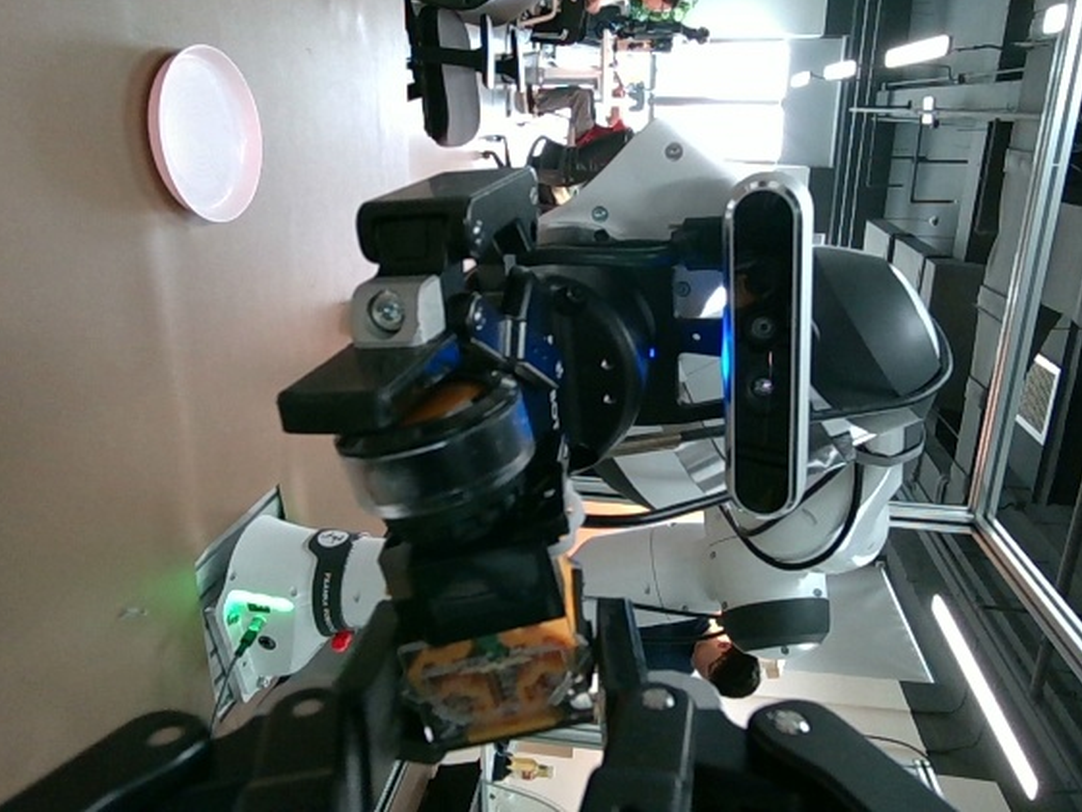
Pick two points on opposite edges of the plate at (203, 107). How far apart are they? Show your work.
Physical size ≈ 18.0 cm
Edge pixels: (205, 45), (205, 218)
Apparent size = 218 - 45 = 173 px
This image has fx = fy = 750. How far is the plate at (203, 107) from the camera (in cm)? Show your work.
Distance from the camera = focal length * physical size / apparent size = 750 * 18.0 / 173 = 78.0 cm
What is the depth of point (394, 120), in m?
1.365
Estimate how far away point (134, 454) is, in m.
0.730
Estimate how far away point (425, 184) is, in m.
0.167
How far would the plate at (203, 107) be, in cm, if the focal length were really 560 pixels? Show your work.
Distance from the camera = focal length * physical size / apparent size = 560 * 18.0 / 173 = 58.3 cm
